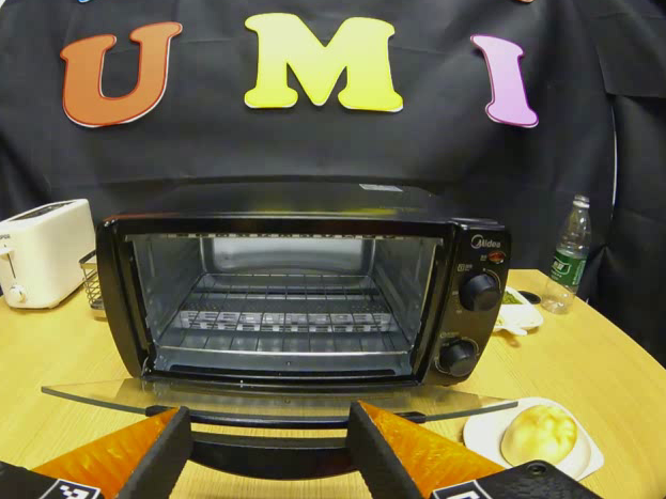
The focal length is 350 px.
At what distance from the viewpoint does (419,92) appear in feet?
2.126

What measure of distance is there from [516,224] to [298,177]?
53.7 cm

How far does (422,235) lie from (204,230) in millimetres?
150

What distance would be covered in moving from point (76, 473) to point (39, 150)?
2.735 ft

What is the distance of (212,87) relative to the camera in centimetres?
58.7

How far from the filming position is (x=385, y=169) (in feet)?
2.216

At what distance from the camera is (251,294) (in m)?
0.408

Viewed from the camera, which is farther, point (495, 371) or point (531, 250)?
point (531, 250)

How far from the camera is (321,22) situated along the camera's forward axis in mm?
589

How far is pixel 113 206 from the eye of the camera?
611 mm

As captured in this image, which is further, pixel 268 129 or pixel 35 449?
pixel 268 129

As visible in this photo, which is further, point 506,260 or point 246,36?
point 246,36

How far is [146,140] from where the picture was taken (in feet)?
1.935

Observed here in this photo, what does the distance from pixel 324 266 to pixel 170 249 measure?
0.220m

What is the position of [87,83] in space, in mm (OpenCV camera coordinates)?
(-515, -442, 527)

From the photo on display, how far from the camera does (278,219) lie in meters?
0.221

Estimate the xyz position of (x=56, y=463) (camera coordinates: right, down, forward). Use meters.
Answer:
(-0.085, 0.077, 0.060)

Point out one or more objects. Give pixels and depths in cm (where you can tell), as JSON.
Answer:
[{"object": "water bottle", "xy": [570, 256]}, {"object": "white toaster", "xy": [37, 252], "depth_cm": 34.3}, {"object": "bun", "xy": [539, 432], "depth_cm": 19.7}, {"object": "black electric oven", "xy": [293, 299], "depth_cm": 40.6}, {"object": "white plate", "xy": [588, 466]}]
